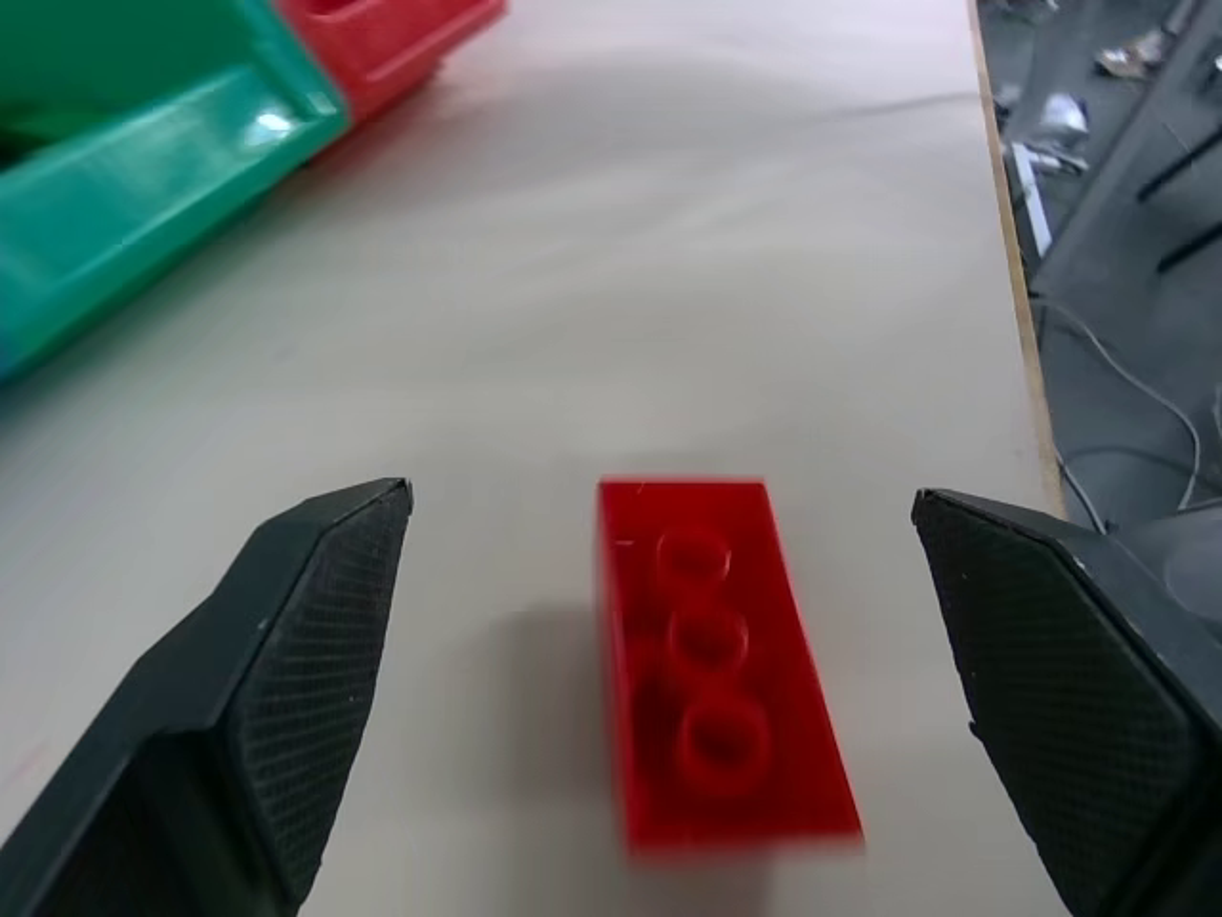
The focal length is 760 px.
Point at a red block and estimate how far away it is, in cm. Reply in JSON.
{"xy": [728, 755], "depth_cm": 9.9}
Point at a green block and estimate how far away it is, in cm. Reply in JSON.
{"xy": [155, 113], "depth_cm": 18.5}
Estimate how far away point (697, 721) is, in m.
0.101
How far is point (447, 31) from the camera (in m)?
0.270
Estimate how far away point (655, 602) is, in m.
0.117
